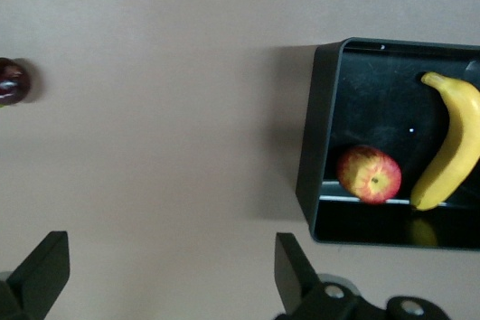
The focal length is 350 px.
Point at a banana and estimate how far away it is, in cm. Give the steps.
Position in the image: (456, 157)
Opposite edges: (442, 202), (454, 78)
Size in pixels = √((454 − 442)² + (202 − 78)²) = 125 px
True size ≈ 16.9 cm
Depth = focal length × true size ÷ size in pixels = 350 × 16.9 ÷ 125 = 47.3 cm
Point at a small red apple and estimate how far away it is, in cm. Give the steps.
Position in the image: (366, 171)
Opposite edges: (354, 195), (383, 152)
Size in pixels = √((383 − 354)² + (195 − 152)²) = 52 px
True size ≈ 6.6 cm
Depth = focal length × true size ÷ size in pixels = 350 × 6.6 ÷ 52 = 44.4 cm
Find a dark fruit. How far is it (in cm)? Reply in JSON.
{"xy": [4, 82], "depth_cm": 42.5}
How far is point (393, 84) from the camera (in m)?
0.47
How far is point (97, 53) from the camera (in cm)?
46.6
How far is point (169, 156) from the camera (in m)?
0.50
